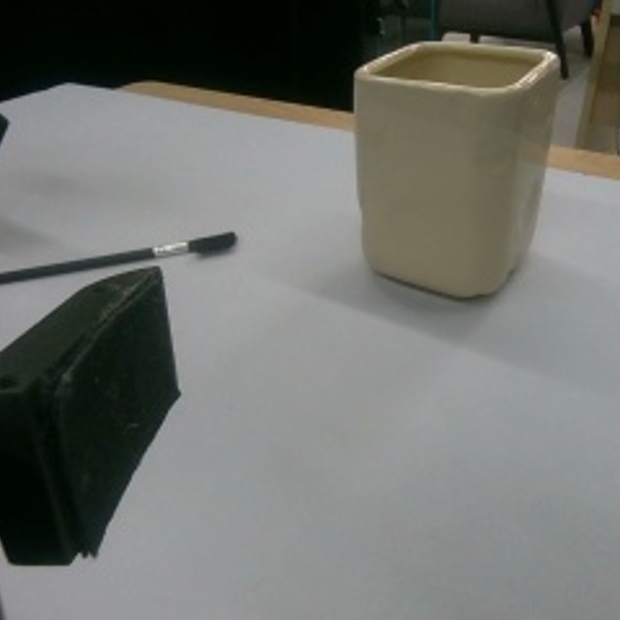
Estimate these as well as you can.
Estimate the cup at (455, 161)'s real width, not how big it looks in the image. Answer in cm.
9.6 cm
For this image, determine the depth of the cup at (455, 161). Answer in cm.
24.7 cm
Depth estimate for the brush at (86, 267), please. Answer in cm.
33.4 cm
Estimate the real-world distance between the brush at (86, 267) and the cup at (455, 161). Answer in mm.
228 mm
